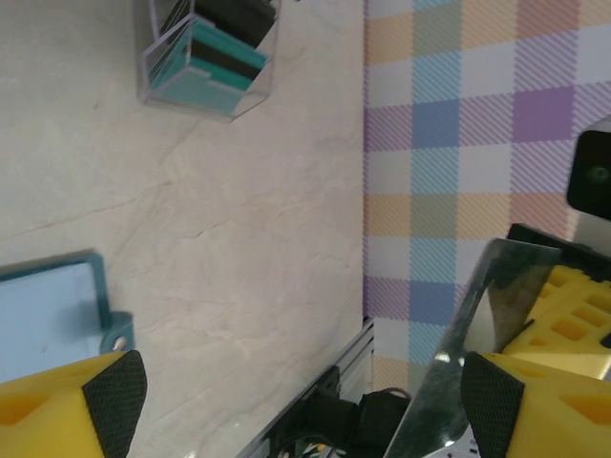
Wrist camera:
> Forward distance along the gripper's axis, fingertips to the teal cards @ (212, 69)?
24 cm
